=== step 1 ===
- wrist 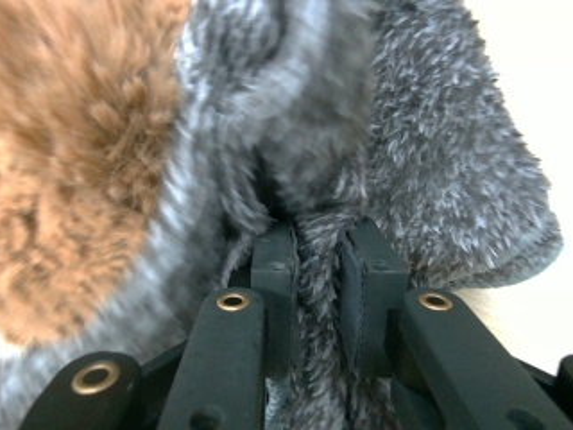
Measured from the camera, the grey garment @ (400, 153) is 10.7 cm away.
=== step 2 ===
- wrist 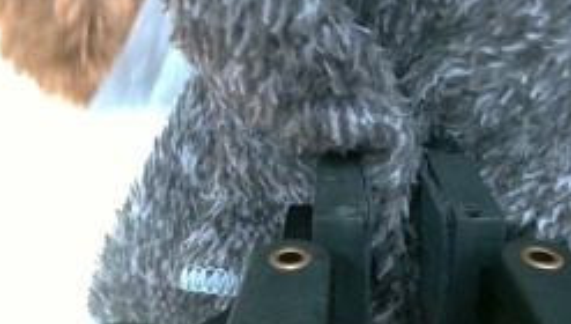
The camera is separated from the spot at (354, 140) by 8.8 cm.
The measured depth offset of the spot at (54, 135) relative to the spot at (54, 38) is 3.5 cm.
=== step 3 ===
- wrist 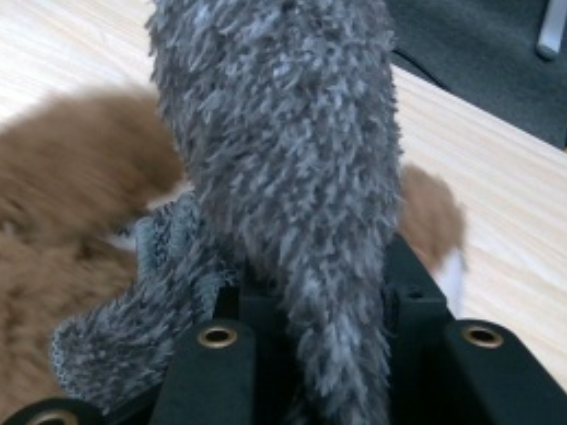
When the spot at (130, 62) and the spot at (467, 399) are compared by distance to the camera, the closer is the spot at (467, 399).
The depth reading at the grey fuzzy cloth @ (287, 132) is 7.9 cm.
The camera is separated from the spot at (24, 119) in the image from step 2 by 16.3 cm.
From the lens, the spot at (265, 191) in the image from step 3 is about 7.8 cm away.
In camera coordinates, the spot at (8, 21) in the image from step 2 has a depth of 12.5 cm.
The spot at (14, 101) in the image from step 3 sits 27.0 cm from the camera.
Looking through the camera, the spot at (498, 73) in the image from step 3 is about 143.4 cm away.
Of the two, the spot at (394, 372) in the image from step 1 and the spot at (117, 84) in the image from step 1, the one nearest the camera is the spot at (394, 372) in the image from step 1.
